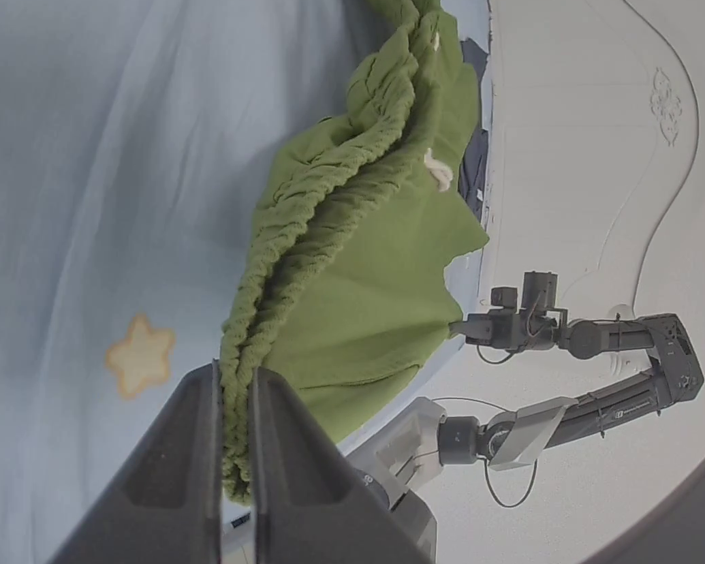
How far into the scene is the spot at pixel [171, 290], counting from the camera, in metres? 0.141 metres
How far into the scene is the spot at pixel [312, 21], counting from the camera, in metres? 0.191 metres
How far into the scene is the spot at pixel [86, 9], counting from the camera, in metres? 0.073 metres
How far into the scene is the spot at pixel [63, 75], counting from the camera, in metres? 0.075 metres
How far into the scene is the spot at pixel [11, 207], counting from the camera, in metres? 0.074 metres
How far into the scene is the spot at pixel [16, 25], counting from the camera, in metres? 0.055 metres
